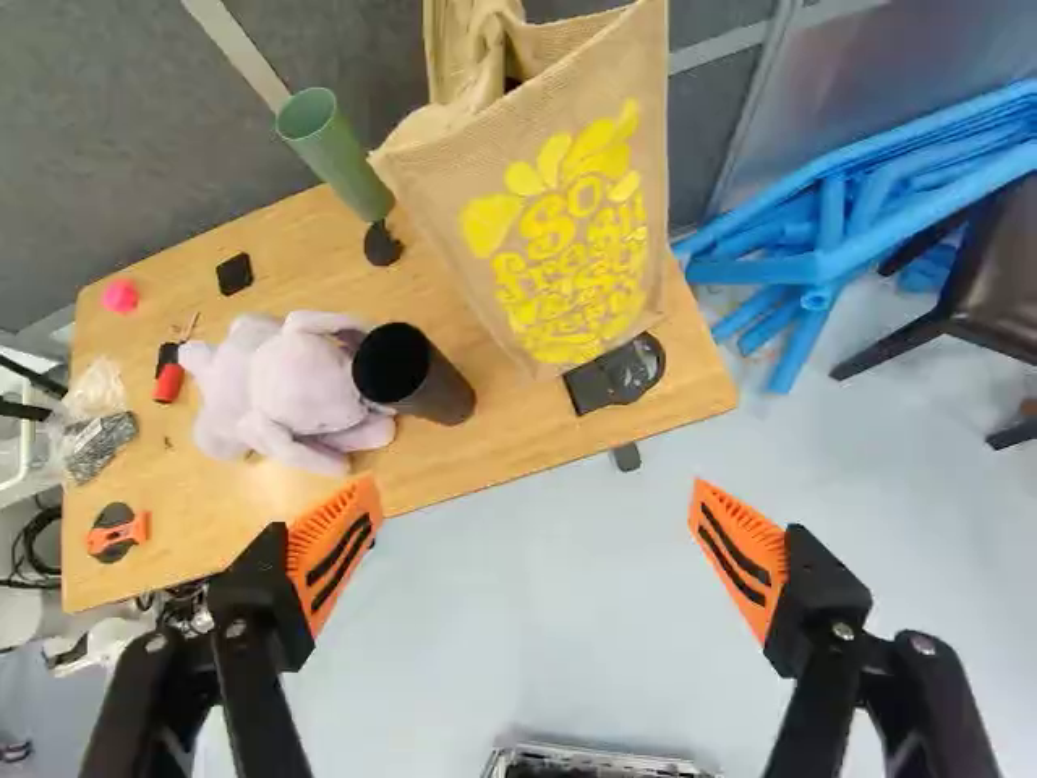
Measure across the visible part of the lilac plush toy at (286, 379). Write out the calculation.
Actual size ≈ 15.9 cm
Edge pixels: (283, 325), (292, 464)
Size in pixels = √((292 - 283)² + (464 - 325)²) = 139 px
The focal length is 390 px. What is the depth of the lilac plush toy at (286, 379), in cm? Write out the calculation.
Depth = focal length × actual size / size in pixels = 390 × 15.9 / 139 = 44.6 cm
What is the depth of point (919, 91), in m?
1.004
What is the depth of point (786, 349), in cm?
106.9
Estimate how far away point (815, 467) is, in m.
1.114
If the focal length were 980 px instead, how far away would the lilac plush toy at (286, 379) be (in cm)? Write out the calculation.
Depth = focal length × actual size / size in pixels = 980 × 15.9 / 139 = 112.1 cm
